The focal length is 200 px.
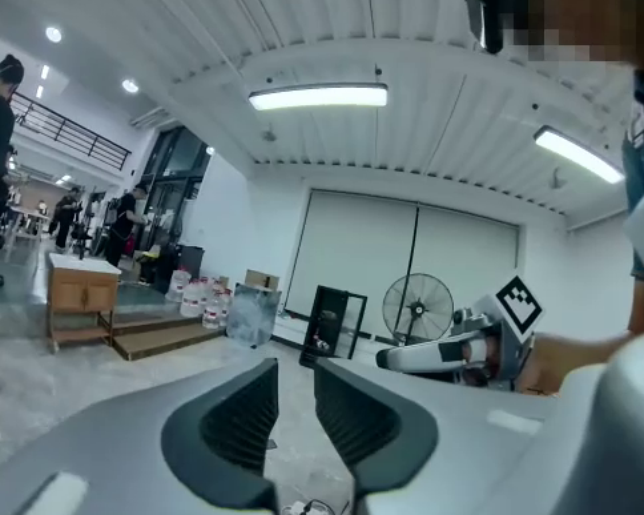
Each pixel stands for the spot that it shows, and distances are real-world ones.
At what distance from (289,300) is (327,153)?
2385 millimetres

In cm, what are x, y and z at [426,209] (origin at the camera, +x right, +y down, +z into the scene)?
(166.3, -76.3, 301.3)

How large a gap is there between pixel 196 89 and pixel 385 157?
8.116 ft

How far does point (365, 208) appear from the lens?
3.210 metres

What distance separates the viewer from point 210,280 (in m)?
2.856

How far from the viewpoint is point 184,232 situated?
12.410ft

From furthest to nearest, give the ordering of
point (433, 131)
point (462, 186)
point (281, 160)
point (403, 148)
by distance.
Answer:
point (281, 160) > point (462, 186) > point (403, 148) > point (433, 131)

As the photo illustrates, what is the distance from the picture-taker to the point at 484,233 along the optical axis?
9.196 ft

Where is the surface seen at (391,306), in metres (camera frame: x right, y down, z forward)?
(0.812, 0.561, 2.236)

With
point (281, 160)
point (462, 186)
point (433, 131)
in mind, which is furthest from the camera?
point (281, 160)

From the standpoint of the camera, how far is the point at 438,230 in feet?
9.649

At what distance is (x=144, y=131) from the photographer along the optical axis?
500.4cm

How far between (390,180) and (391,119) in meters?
1.142

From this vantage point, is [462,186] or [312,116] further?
[462,186]

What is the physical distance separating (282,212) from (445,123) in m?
2.595

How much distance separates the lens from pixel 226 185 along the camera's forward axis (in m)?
3.659

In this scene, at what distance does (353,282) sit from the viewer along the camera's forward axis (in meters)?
3.075

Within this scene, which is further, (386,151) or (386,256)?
(386,256)

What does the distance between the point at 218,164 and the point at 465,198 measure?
468.1 centimetres

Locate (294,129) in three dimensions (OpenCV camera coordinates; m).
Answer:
(-0.327, -1.690, 2.383)

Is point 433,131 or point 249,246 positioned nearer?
point 433,131

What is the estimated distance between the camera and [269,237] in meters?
3.290

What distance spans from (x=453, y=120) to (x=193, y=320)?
3.916 metres
